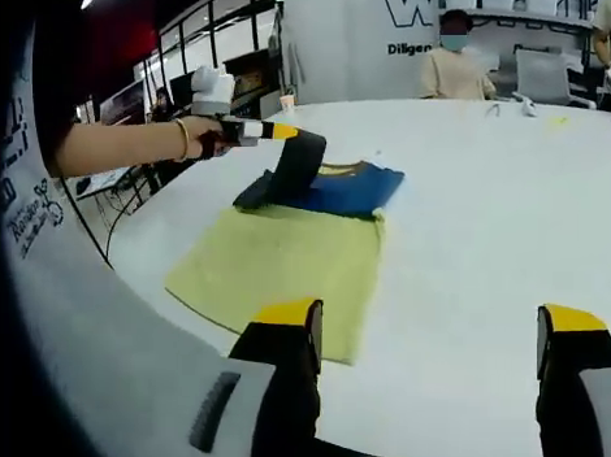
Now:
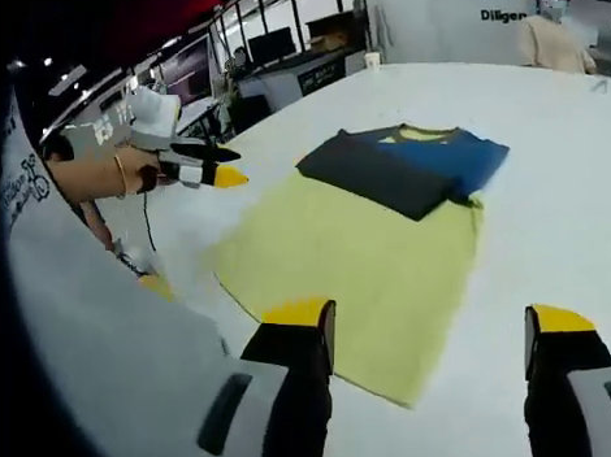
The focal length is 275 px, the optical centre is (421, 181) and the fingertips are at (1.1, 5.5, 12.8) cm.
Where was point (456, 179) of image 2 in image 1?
[362, 201]
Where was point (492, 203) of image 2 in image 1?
[391, 217]
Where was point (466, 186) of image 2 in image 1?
[369, 205]
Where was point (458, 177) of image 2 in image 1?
[363, 199]
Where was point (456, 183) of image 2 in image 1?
[362, 204]
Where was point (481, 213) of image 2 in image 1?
[383, 225]
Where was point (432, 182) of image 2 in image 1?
[344, 204]
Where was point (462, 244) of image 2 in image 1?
[369, 247]
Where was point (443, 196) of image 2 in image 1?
[353, 214]
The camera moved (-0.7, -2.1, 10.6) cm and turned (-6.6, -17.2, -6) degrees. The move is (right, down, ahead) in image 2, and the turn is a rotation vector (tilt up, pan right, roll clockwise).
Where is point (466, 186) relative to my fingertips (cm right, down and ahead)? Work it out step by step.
Same point in image 1: (369, 205)
Lens distortion: small
With the camera's turn undone = (369, 205) rotated by (6.6, 17.2, 6) degrees = (452, 172)
Shift in x = 452 - 466 = -14 px
Pixels from centre = 452 - 421 = 31 px
Depth = (focal length * move right - pixels from centre * move ahead) / shift = (275 * (-0.7) - 31 * 10.6) / (-14) = (-192.5 - 328.6) / (-14) = -521.1 / (-14) = 37.2 cm
Right of the camera = (x - centre x) * depth / focal length = (466 - 421) * 37.2 / 275 = 6.1 cm
Down from the camera = (y - centre y) * depth / focal length = (186 - 181) * 37.2 / 275 = 0.7 cm
Offset = (right, down, depth) - fingertips = (6.1, 0.7, 37.2) - (1.1, 5.5, 12.8) = (5.0, -4.8, 24.4) cm
Between the fingers? no
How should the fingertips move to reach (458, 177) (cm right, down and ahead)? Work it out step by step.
Same point in image 1: (363, 199)
Lens distortion: too large to triangulate
Estimated depth ~ 38.3 cm
Right of the camera = (x - centre x) * depth / focal length = (458 - 421) * 38.3 / 275 = 5.2 cm
Down from the camera = (y - centre y) * depth / focal length = (177 - 181) * 38.3 / 275 = -0.6 cm
Offset = (right, down, depth) - fingertips = (5.2, -0.6, 38.3) - (1.1, 5.5, 12.8) = (4.1, -6.1, 25.5) cm
Between the fingers? no
